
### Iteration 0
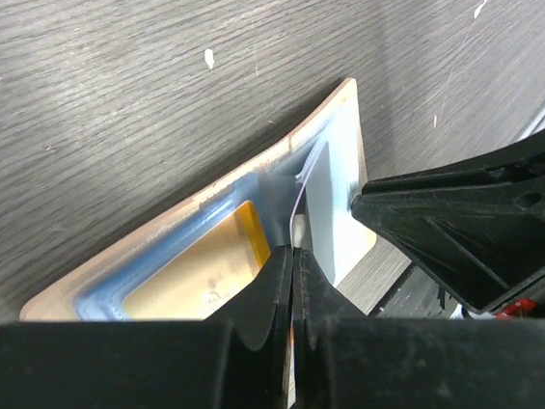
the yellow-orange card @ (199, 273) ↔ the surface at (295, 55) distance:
9.3 cm.
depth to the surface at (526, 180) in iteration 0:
16.5 cm.
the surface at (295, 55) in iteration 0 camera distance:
16.7 cm.

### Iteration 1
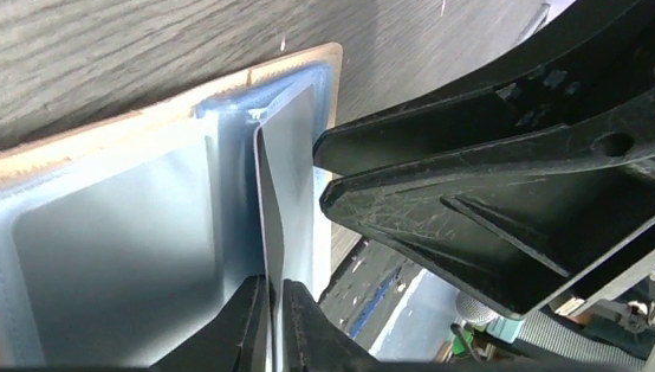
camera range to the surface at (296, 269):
18.5 cm.
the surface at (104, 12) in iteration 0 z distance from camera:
11.3 cm.
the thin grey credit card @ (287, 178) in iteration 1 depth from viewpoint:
16.7 cm.

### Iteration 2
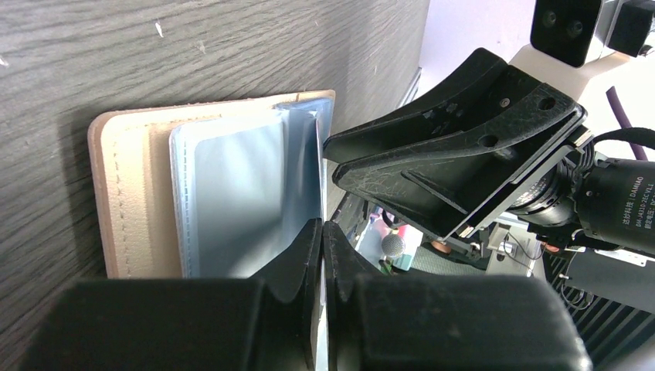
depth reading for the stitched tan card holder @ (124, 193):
7.8 cm.
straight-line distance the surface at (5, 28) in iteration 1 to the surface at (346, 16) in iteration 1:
12.9 cm.
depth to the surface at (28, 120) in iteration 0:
10.7 cm.
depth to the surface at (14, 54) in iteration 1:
8.5 cm.
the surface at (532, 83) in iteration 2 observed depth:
18.1 cm.
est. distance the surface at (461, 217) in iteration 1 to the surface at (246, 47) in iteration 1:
8.3 cm.
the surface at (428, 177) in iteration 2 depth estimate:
18.4 cm.
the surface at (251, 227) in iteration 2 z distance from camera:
12.8 cm.
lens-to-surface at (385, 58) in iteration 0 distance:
21.2 cm.
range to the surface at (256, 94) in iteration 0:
15.7 cm.
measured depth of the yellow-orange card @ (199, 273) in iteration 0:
15.3 cm.
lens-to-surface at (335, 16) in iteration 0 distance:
17.8 cm.
